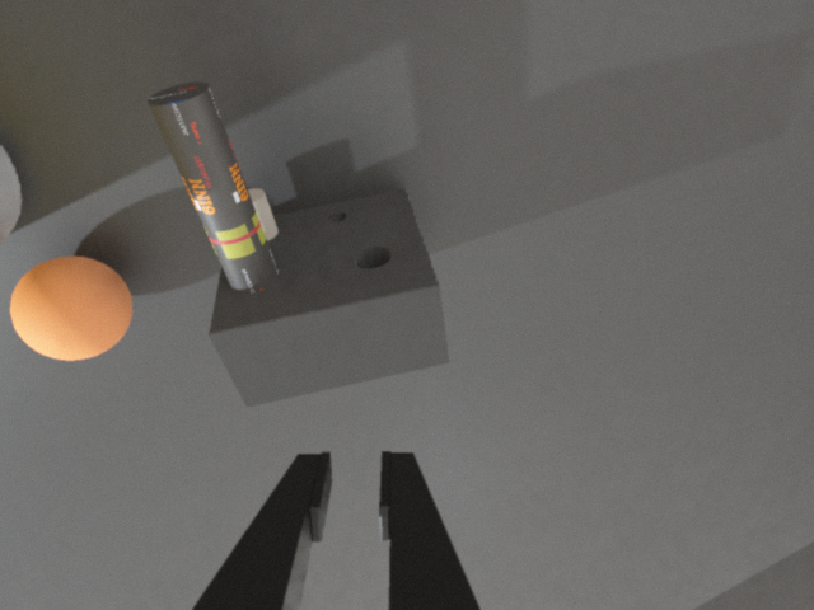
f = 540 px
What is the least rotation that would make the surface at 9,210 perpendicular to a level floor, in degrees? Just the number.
0
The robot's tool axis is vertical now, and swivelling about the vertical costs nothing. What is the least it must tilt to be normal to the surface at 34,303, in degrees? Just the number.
48
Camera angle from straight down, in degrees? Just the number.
40
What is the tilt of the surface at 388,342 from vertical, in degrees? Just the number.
90
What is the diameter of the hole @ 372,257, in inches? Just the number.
0.5
